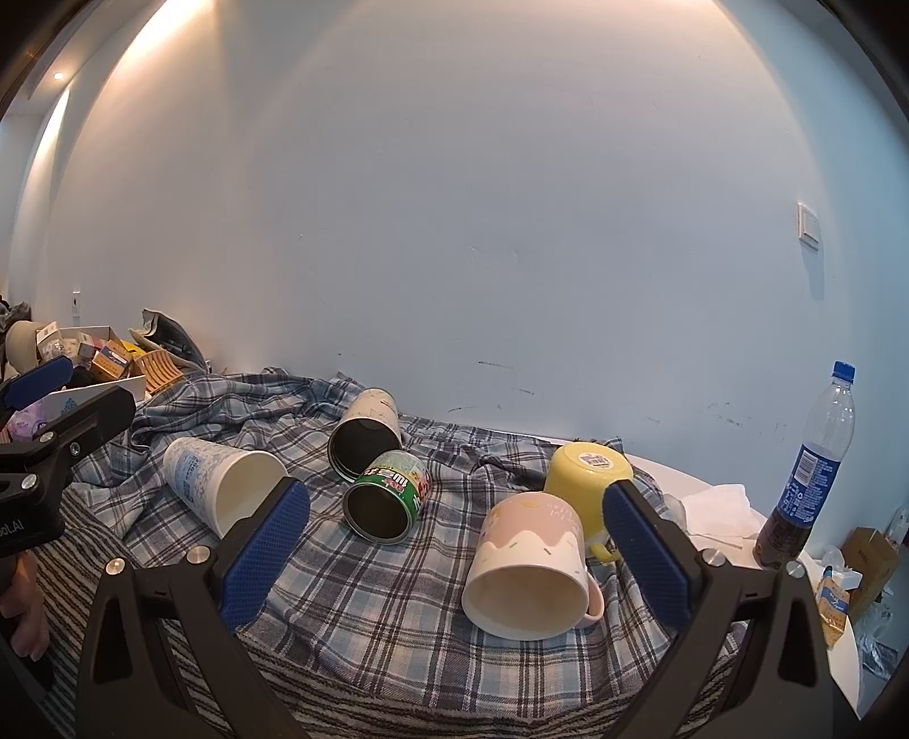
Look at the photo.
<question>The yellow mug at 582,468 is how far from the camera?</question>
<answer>The range from the camera to the yellow mug at 582,468 is 28.8 centimeters.</answer>
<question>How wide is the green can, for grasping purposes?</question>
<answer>The true width of the green can is 6.0 centimeters.</answer>
